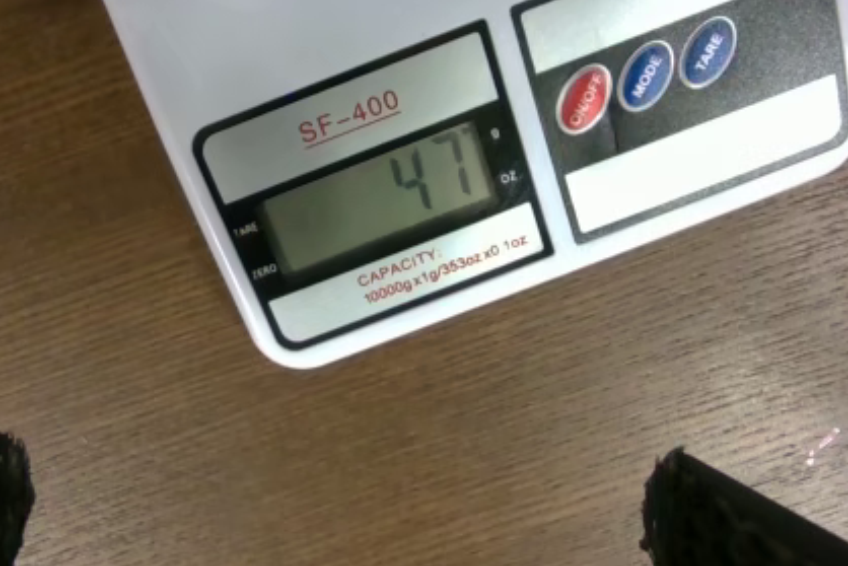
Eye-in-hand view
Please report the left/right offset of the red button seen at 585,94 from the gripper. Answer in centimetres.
5.3 cm right
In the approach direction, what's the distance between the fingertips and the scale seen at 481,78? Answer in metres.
0.076 m
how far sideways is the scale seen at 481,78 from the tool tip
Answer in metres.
0.030 m right
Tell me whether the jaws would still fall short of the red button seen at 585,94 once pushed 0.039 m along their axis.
Yes
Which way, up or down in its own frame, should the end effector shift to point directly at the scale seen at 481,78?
Up
